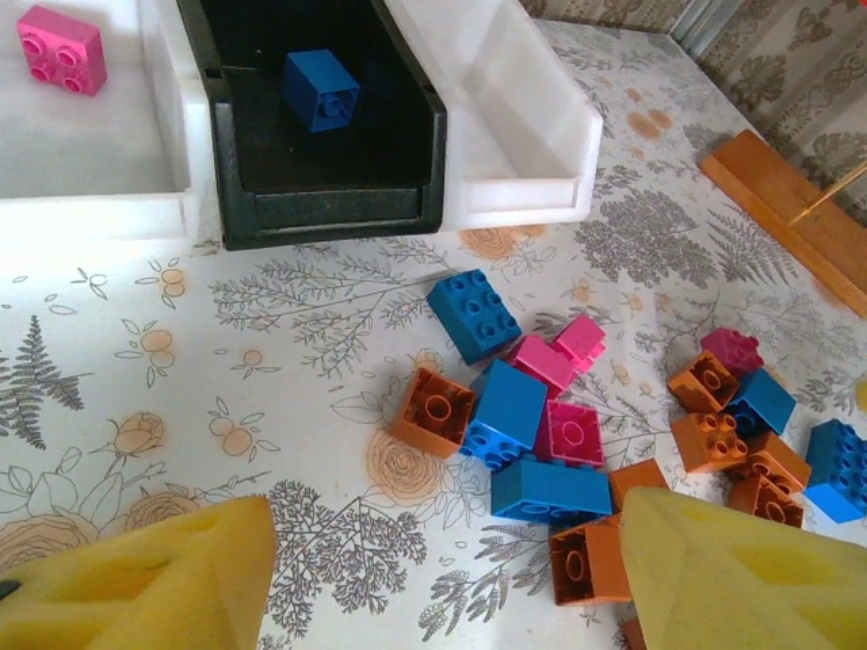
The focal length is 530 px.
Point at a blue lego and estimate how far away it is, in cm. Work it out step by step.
Pixel: (321, 90)
Edge pixels: (320, 50), (320, 130)
Apparent size = 130 - 50 = 80 px
True size ≈ 5.0 cm
Distance from the camera = focal length * true size / apparent size = 530 * 5.0 / 80 = 33.1 cm
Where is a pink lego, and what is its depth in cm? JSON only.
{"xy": [61, 48], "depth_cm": 27.2}
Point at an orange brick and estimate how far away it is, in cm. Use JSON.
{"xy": [589, 562], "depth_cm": 22.9}
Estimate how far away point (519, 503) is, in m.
0.237
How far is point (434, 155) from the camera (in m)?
0.288
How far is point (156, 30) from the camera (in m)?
0.254
